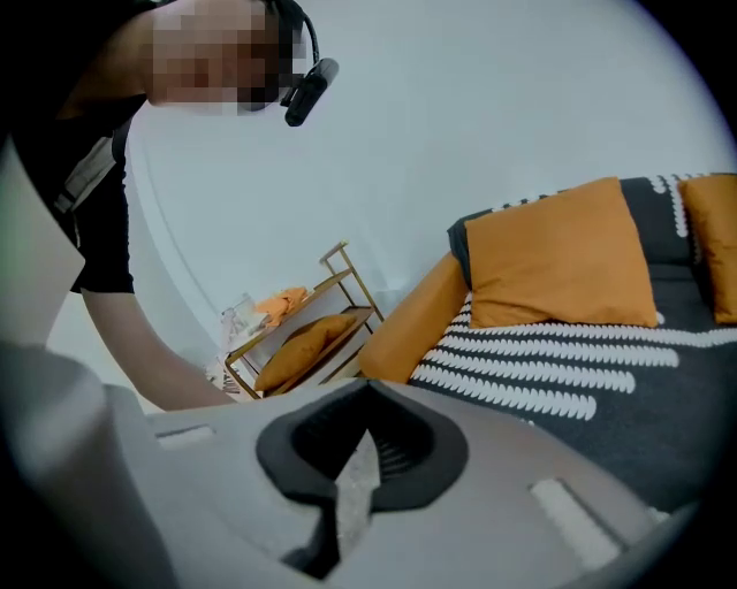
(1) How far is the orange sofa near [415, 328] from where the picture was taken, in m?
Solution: 0.478 m
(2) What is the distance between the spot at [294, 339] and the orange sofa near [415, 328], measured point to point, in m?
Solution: 0.467 m
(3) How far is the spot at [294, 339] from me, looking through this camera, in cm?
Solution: 64.6 cm
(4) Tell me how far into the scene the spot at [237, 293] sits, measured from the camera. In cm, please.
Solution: 77.0 cm
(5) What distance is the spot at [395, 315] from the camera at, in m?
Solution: 0.513 m
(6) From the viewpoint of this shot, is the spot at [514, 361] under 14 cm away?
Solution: no
